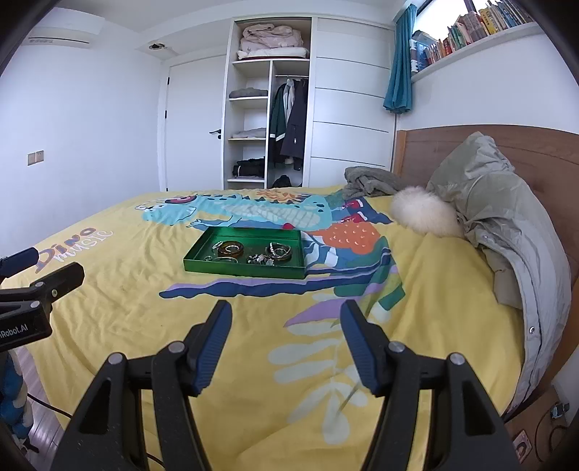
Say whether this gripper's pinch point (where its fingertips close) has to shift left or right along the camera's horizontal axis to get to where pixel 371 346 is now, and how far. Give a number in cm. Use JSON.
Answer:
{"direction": "right", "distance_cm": 3.2}

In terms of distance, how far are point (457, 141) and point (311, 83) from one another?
1.243 m

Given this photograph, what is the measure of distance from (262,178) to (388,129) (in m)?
1.185

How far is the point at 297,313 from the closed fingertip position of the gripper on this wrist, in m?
0.292

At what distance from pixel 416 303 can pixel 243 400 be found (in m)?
0.296

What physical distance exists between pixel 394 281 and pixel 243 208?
73.2cm

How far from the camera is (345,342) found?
0.329m

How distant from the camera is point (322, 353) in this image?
316 mm

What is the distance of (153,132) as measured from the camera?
2145 mm

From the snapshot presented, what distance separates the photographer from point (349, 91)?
55.84 inches

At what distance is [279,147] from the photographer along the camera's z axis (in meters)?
1.755

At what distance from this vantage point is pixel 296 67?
1507 millimetres

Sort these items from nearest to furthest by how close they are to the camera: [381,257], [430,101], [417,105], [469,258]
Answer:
[469,258], [381,257], [430,101], [417,105]

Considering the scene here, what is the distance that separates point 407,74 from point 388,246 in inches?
55.87

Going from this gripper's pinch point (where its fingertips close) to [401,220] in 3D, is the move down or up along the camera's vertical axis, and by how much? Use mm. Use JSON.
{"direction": "up", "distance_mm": 106}

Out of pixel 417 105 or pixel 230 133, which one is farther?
pixel 230 133

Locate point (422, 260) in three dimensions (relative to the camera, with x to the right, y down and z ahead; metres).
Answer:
(0.267, 0.032, 0.377)

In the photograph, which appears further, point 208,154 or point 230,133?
point 208,154

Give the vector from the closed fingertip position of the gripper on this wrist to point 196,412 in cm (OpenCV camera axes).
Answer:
(-12.0, 18.6, 8.4)

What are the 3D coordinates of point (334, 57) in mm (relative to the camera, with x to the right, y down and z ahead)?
(390, -1512, 1297)

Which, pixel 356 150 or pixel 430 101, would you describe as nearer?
pixel 430 101

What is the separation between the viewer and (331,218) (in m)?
0.898

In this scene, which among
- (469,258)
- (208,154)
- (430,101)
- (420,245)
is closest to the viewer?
(469,258)

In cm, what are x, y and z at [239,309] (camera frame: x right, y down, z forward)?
(-9.2, 12.7, 41.0)

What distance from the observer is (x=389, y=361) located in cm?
6.8

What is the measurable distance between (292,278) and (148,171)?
8.519ft

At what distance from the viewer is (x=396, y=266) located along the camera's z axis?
16.72 inches
